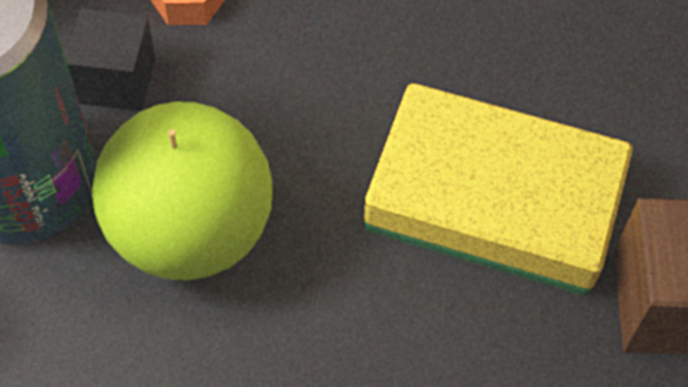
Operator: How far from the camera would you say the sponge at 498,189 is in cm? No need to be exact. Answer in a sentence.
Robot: I'd say 50cm.
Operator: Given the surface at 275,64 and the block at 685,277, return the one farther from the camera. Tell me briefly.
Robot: the surface at 275,64
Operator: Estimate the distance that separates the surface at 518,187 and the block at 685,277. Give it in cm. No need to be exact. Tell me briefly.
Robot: Approximately 8cm.
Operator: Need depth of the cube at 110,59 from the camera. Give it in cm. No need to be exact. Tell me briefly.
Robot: 53cm.
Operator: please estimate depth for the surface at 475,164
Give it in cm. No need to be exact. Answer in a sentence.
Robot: I'd say 51cm.
